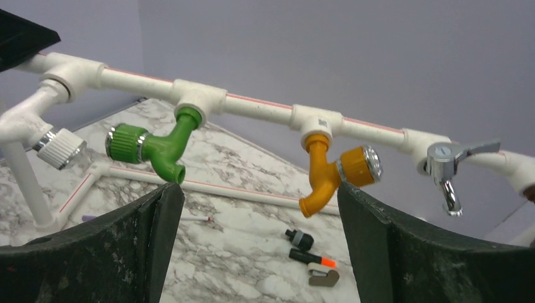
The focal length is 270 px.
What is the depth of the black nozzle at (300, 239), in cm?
62.4
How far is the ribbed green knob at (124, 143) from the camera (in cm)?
25.5
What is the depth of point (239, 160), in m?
0.844
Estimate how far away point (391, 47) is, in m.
0.593
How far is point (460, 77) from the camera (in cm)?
56.2
